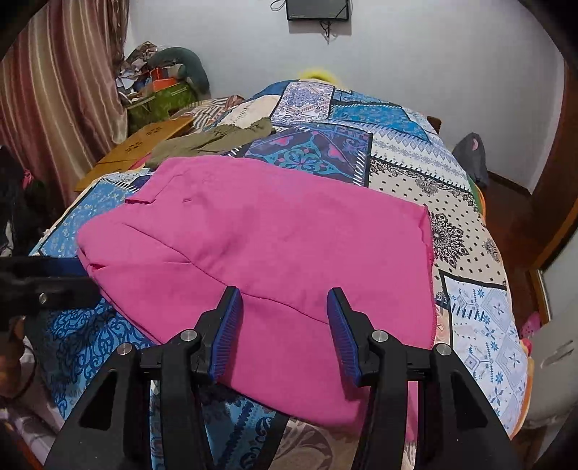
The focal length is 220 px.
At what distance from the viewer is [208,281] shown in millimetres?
125

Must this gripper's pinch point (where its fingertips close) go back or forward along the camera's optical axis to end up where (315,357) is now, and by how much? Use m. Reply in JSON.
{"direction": "back", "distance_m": 0.028}

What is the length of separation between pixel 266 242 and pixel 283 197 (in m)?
0.053

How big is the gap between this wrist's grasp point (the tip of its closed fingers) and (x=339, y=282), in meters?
0.038

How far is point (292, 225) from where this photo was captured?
164mm

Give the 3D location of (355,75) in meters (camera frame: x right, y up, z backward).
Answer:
(0.496, 1.116, -1.159)

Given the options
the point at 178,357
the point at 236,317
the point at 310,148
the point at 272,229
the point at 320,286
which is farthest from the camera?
the point at 310,148

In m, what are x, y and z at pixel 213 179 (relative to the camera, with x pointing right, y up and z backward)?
(-0.067, 0.059, -0.204)

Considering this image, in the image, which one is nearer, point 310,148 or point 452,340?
point 452,340

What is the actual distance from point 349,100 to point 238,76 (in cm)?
123.2

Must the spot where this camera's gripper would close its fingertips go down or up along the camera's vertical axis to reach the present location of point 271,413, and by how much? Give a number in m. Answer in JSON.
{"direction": "down", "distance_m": 0.047}

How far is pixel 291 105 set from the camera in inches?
24.23

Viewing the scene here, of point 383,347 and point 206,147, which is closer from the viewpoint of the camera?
point 383,347

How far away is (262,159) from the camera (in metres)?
0.343

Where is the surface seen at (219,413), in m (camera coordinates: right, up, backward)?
(-0.031, -0.084, -0.081)

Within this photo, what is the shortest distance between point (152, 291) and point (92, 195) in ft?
1.312

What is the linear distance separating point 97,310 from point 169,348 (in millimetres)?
92

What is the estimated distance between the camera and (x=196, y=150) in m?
0.444

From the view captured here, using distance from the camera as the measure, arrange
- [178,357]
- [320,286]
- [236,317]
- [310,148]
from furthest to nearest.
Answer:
1. [310,148]
2. [320,286]
3. [236,317]
4. [178,357]

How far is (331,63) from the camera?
114.1 cm

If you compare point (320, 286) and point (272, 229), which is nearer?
point (320, 286)

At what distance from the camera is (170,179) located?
22.0 centimetres

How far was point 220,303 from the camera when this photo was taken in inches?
3.83

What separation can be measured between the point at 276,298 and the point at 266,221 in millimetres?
62

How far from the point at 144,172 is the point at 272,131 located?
0.952 feet

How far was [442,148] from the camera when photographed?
39.9 centimetres

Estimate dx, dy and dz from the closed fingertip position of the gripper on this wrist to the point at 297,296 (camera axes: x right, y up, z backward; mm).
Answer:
(7, 4, 5)
